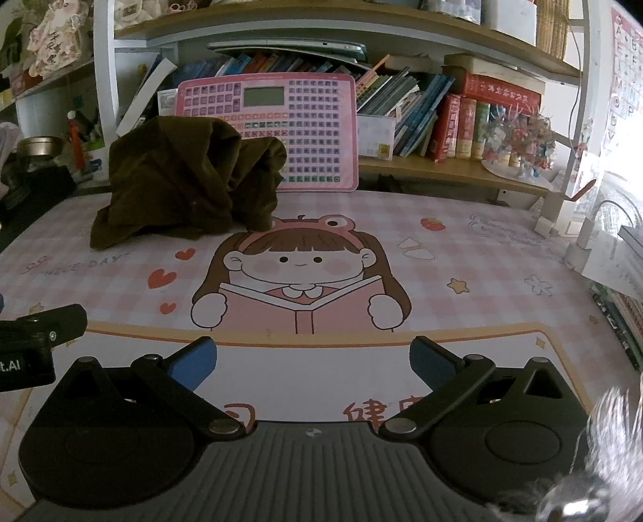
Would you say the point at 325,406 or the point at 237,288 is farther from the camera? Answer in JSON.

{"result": "point at 237,288"}

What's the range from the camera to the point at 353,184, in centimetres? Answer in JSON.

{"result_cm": 48.3}

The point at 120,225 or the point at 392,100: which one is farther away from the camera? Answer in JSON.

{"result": "point at 392,100"}

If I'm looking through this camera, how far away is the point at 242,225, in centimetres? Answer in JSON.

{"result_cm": 38.9}

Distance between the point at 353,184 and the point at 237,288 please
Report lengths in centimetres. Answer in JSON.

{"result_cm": 29.0}

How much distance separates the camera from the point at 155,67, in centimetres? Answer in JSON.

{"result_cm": 39.5}

